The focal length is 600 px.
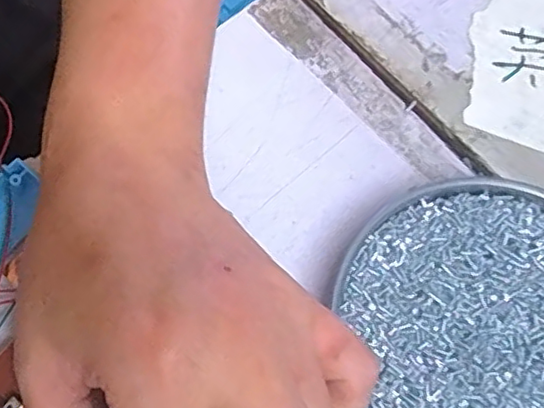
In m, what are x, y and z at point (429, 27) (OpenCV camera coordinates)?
(0.074, -0.087, 0.335)

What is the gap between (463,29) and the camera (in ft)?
1.109

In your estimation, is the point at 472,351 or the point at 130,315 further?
the point at 472,351

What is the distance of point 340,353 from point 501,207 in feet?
0.445

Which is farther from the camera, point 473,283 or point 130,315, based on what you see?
point 473,283

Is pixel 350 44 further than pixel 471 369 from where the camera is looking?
Yes

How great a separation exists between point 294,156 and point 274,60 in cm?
5.5

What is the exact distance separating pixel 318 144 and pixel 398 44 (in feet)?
0.219

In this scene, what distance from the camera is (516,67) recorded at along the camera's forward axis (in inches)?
13.16

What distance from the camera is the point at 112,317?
0.481ft

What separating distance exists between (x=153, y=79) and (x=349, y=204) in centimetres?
12.6

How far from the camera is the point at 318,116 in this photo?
12.33 inches

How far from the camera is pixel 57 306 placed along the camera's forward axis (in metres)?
0.161

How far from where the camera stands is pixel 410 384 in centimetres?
26.4

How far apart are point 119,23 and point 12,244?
0.092 meters

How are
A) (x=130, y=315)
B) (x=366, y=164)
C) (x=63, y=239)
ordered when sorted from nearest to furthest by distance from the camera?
(x=130, y=315) < (x=63, y=239) < (x=366, y=164)

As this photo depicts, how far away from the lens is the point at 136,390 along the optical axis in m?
0.142

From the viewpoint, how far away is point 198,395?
0.145 metres

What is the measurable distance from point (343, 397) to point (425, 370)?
96mm

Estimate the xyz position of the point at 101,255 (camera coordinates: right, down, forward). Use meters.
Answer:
(-0.046, 0.014, 0.158)

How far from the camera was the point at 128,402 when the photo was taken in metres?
0.142

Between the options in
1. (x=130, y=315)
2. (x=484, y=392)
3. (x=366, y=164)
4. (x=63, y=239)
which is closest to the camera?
(x=130, y=315)

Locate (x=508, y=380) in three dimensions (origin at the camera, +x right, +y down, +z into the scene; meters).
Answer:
(0.096, 0.074, 0.273)
